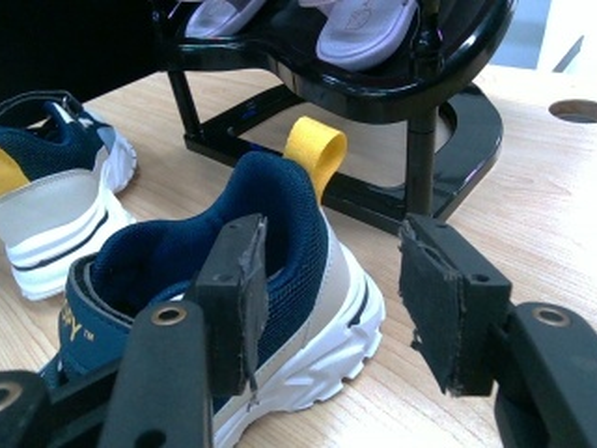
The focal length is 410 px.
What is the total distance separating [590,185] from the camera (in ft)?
0.934

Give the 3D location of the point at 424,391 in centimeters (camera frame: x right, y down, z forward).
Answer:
(5.9, 7.8, 18.9)

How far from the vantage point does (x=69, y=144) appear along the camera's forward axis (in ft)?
0.928

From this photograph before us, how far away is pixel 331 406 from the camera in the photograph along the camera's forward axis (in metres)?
0.190

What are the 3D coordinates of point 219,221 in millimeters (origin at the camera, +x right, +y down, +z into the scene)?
(-36, -1, 185)

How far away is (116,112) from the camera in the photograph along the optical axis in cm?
51.0

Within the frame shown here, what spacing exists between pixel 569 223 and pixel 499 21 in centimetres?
13.7

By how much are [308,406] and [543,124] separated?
321 mm

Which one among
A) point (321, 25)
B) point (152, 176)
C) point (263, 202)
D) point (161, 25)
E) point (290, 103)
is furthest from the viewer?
point (290, 103)

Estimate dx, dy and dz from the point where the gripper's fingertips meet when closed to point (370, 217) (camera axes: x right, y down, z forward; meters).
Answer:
(0.041, -0.011, 0.169)

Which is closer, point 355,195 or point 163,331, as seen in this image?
point 163,331

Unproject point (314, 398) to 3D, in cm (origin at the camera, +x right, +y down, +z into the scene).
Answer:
(0.7, 8.0, 18.6)

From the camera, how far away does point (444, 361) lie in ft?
0.263

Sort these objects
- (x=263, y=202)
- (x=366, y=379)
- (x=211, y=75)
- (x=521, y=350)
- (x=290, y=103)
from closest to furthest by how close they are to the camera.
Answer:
(x=521, y=350), (x=263, y=202), (x=366, y=379), (x=290, y=103), (x=211, y=75)

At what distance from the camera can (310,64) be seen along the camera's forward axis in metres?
0.237

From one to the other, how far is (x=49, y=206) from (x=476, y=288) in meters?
0.273

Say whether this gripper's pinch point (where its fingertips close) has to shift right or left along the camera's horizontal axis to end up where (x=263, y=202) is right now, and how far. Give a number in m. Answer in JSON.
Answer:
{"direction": "left", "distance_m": 0.024}

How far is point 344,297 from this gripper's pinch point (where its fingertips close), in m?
0.079

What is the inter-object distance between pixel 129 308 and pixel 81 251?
0.125 metres

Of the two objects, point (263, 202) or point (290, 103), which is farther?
point (290, 103)

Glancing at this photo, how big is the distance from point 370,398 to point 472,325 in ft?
0.437

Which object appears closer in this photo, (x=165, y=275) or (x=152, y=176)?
(x=165, y=275)

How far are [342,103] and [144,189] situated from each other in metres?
0.216

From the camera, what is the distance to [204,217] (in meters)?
0.185

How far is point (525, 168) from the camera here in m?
0.310

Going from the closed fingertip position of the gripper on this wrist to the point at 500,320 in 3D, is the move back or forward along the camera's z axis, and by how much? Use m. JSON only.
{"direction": "back", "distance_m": 0.040}

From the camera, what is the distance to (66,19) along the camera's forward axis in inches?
22.79
